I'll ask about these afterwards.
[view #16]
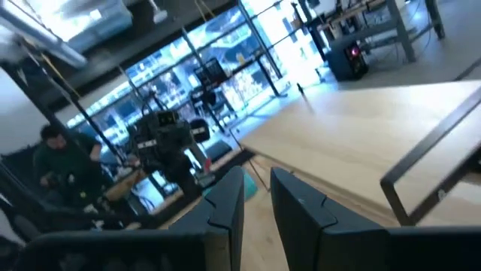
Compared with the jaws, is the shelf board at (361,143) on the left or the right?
Right

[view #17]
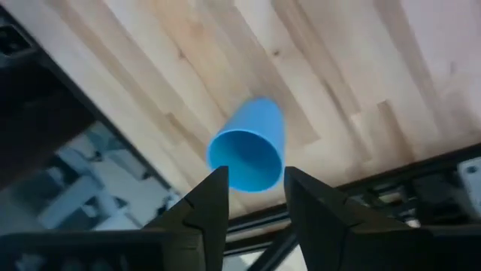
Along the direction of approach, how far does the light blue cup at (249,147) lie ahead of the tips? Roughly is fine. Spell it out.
One hundred eighty-four millimetres

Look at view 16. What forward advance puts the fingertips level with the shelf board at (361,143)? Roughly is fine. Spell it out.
One hundred sixty-five millimetres

